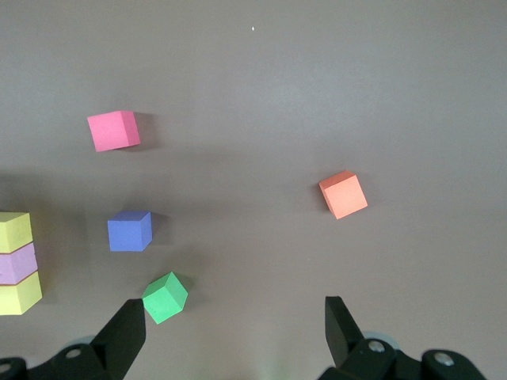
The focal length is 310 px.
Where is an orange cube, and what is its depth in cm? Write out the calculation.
Pixel: (342, 190)
Edges: (335, 175), (351, 212)
Span in the image = sqrt((351 - 335)**2 + (212 - 175)**2) = 40 px
Real span ~ 7.4 cm
Distance = focal length * real span / span in the image = 310 * 7.4 / 40 = 57.4 cm
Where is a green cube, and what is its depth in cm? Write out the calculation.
Pixel: (164, 297)
Edges: (154, 281), (174, 313)
Span in the image = sqrt((174 - 154)**2 + (313 - 281)**2) = 38 px
Real span ~ 7.7 cm
Distance = focal length * real span / span in the image = 310 * 7.7 / 38 = 62.8 cm
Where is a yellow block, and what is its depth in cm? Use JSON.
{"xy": [18, 297], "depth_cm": 58.1}
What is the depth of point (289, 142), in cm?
57.8
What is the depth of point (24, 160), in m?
0.580
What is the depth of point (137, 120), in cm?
56.6
